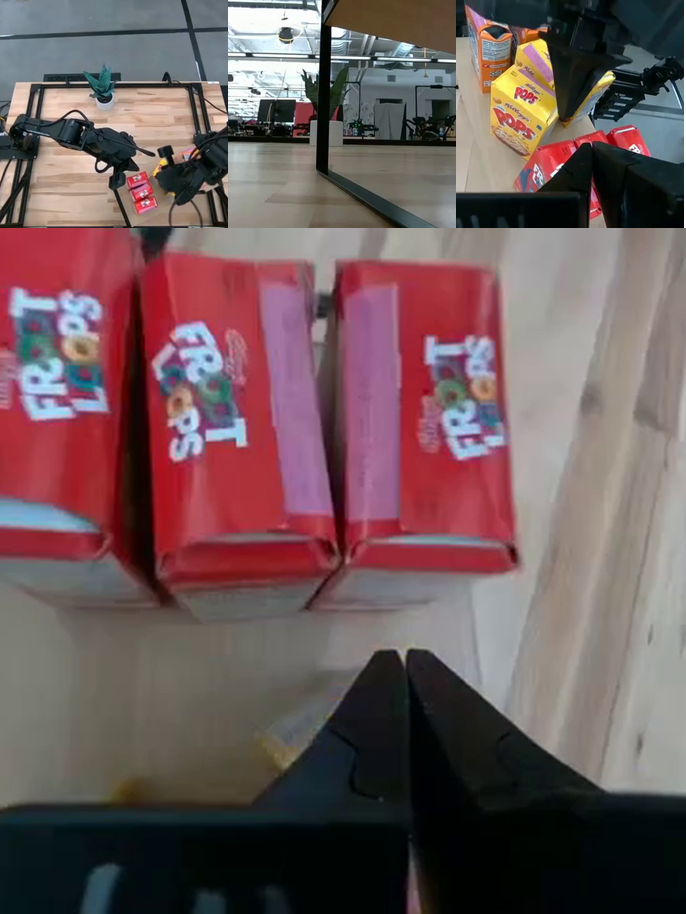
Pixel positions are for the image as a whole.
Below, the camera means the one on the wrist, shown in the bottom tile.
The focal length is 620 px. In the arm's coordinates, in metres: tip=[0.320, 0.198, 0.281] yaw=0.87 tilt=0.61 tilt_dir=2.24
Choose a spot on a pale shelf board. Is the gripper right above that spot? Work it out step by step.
Pale shelf board: at (156, 686)
Going straight down, the gripper lands at: (287, 712)
Offset right in the picture ≈ -0.059 m
Offset up in the picture ≈ 0.006 m
Picture right, in the arm's axes = (cos(yaw), sin(yaw)) = (cos(0.87), sin(0.87)) = (0.645, 0.764)
Picture up, in the arm's axes = (-sin(yaw), cos(yaw)) = (-0.764, 0.645)
Move = offset right × picture right + offset up × picture up = -0.059 × (0.645, 0.764) + 0.006 × (-0.764, 0.645) = (-0.043, -0.041) m
New position = tip + move = (0.320, 0.198) + (-0.043, -0.041) = (0.277, 0.157) m
Distance to move = √((-0.043)² + (-0.041)²) = 0.059 m
Lined up (within 0.02 m)? 0.059 ≥ 0.02, so no
